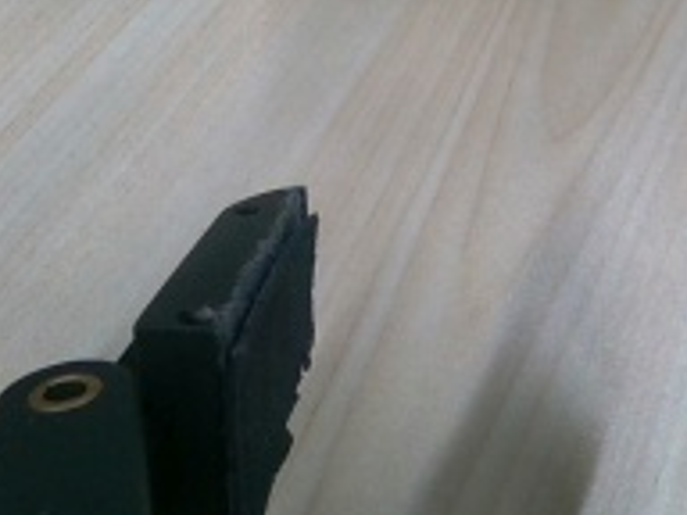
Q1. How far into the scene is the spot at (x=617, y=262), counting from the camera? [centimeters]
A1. 13.6

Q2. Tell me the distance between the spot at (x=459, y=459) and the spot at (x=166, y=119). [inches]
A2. 3.0

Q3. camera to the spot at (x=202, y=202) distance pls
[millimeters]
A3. 134

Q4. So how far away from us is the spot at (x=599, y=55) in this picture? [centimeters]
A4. 15.4

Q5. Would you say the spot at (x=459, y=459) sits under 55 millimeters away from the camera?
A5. No.

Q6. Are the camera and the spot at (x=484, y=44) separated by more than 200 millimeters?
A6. No.

